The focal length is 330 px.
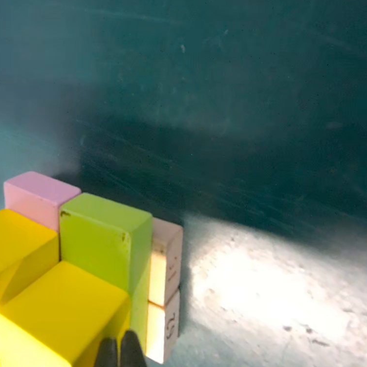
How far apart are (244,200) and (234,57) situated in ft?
0.138

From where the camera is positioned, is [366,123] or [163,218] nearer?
[366,123]

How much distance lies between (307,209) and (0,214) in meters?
0.105

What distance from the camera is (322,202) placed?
0.106 metres

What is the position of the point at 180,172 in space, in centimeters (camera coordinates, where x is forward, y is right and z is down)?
(12.0, -0.2, -0.4)

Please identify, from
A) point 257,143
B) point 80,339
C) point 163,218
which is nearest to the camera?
point 80,339

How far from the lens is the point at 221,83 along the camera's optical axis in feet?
0.347

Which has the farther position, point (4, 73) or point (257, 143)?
point (4, 73)

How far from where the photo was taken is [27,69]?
13.4cm

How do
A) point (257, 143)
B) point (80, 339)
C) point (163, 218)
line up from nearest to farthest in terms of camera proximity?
point (80, 339) → point (257, 143) → point (163, 218)

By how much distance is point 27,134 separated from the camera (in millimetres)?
146

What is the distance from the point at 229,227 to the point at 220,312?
0.109 ft

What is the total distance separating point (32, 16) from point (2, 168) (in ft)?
0.251

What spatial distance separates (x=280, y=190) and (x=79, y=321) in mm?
70

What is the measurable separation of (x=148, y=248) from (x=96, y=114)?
5.3 cm

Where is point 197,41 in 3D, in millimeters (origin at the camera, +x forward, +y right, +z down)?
(104, 4, -42)

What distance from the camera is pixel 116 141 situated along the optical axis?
0.415 ft

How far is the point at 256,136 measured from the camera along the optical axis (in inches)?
4.20

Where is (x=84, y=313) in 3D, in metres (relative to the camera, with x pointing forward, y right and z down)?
(0.094, -0.029, 0.035)

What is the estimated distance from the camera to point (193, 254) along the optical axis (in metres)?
0.128

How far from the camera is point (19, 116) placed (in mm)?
144

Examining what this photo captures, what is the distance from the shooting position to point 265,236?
0.379ft
